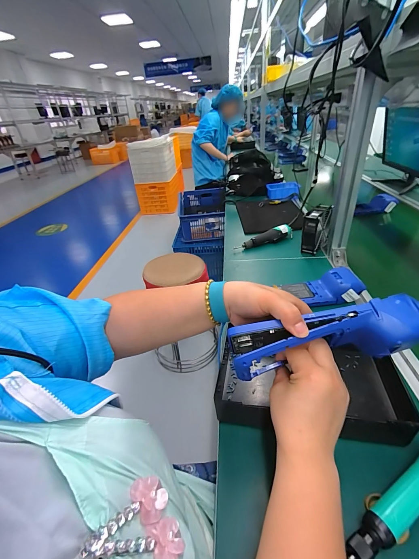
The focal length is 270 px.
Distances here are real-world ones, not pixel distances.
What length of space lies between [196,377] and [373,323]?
113.6 centimetres

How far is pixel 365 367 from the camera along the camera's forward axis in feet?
1.462

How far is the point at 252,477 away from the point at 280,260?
583 millimetres

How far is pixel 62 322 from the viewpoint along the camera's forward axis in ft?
1.099

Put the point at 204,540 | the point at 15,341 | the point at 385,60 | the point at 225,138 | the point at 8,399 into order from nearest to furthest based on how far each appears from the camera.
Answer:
1. the point at 8,399
2. the point at 15,341
3. the point at 204,540
4. the point at 385,60
5. the point at 225,138

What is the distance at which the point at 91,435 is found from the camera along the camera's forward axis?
10.23 inches

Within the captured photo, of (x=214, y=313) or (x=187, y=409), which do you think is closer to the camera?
(x=214, y=313)

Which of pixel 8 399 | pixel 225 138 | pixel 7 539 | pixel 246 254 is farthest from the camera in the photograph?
pixel 225 138

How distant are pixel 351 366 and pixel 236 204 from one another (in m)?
0.958

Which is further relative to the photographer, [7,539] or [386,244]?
[386,244]

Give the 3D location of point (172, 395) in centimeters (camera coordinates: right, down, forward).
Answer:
(-17.7, 55.9, 128.6)

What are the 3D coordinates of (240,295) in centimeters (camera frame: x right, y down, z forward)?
(3.9, 2.0, 33.1)

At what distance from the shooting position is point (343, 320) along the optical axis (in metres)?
0.294

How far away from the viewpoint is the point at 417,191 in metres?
1.253

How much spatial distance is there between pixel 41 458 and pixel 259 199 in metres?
1.243

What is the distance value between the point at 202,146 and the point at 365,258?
1.547m

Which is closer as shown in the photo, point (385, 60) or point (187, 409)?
point (385, 60)

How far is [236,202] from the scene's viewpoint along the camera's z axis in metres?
1.284

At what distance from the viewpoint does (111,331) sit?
0.386 meters

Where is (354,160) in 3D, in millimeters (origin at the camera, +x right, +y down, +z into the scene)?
(352, -290, 649)

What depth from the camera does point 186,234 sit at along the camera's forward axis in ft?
5.822

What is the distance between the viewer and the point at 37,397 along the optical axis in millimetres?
225

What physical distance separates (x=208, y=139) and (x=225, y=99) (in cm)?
35.8
